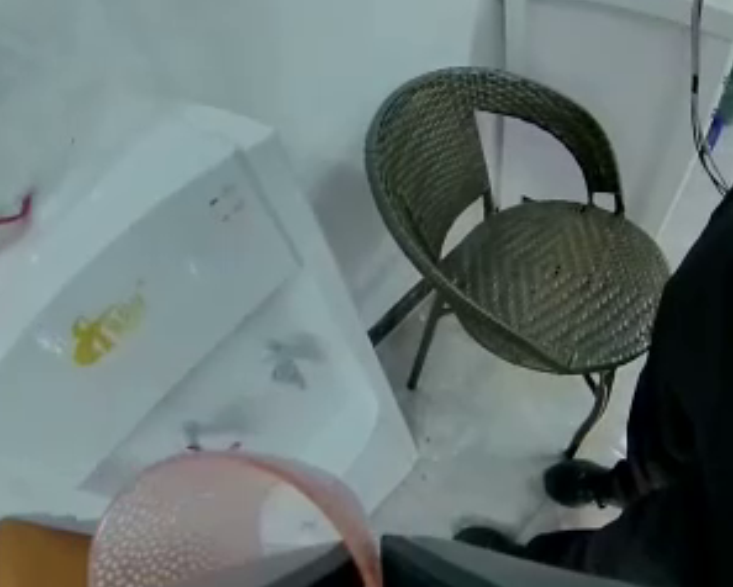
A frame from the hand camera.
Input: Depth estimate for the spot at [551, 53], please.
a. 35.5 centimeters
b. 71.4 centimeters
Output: b.
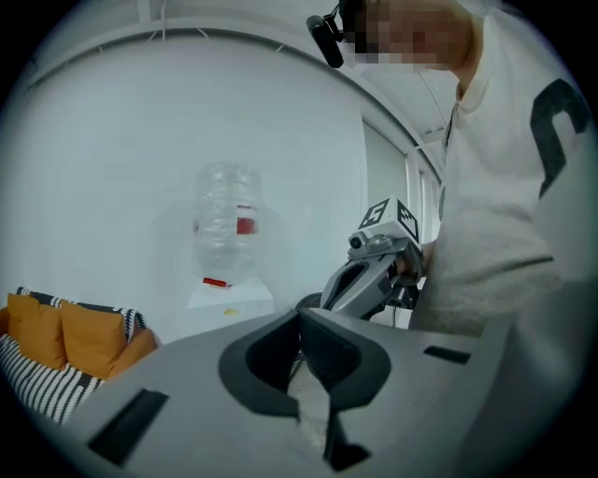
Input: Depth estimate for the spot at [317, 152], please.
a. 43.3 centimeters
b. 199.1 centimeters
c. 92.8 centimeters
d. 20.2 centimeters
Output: c.
